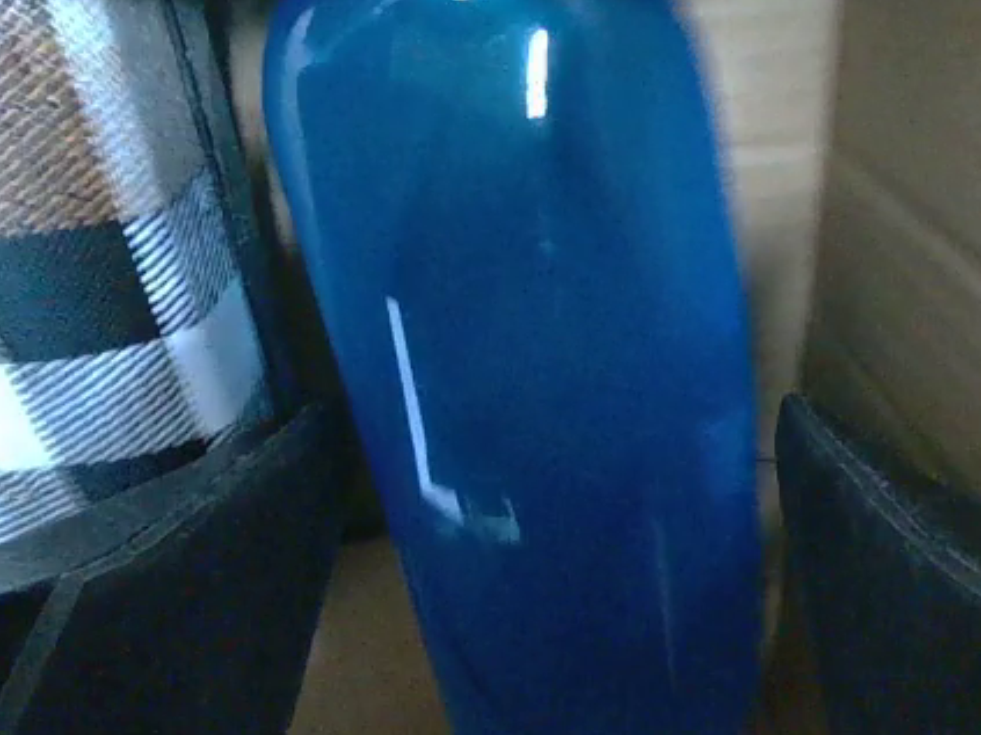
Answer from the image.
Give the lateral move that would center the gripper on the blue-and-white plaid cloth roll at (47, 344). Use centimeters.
Left 5.7 centimeters

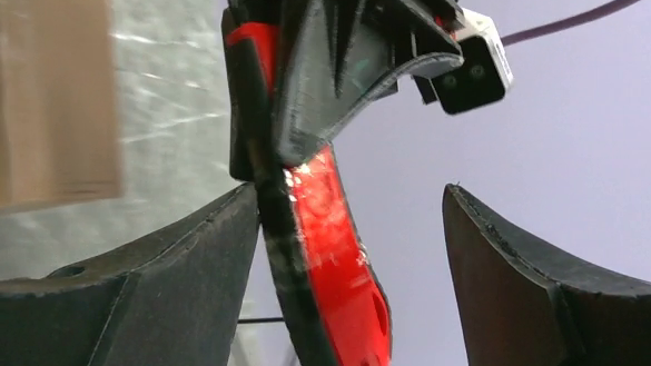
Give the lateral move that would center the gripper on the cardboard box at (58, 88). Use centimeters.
Left 16.5 centimeters

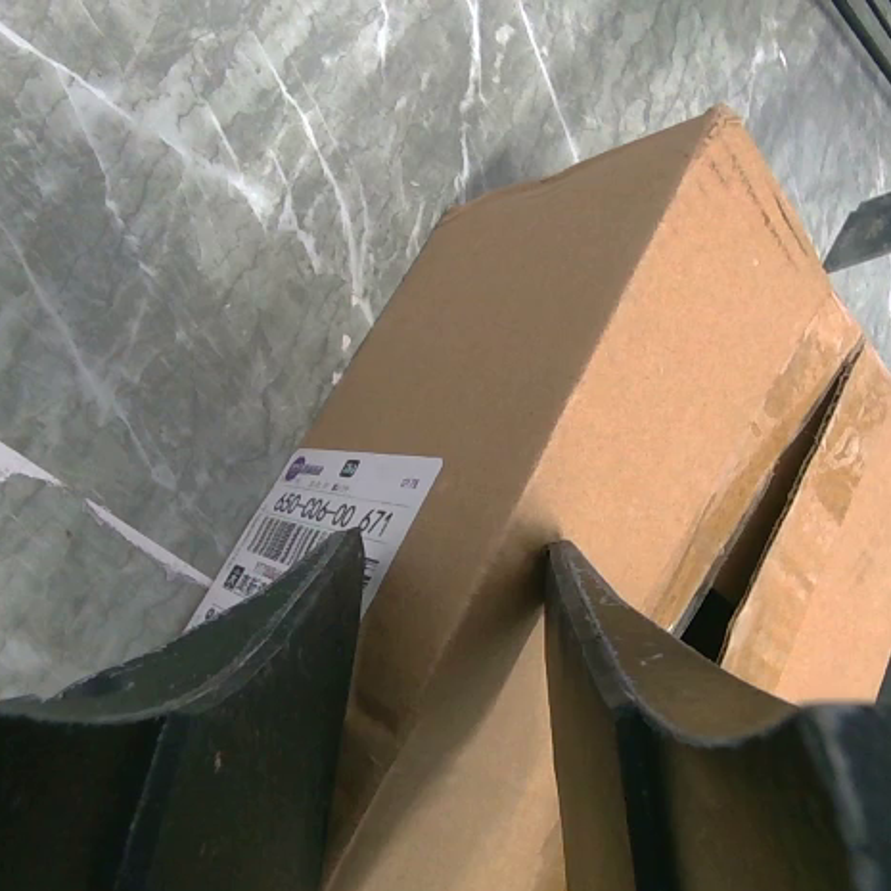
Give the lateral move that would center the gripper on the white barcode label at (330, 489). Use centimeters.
Left 3.2 centimeters

